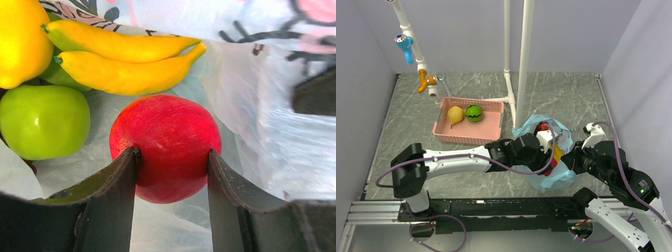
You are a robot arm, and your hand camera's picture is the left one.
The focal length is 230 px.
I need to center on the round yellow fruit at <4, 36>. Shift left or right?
left
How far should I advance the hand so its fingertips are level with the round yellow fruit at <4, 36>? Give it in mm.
76 millimetres
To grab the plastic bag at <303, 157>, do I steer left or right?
right
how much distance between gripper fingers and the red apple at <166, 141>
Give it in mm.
22 millimetres
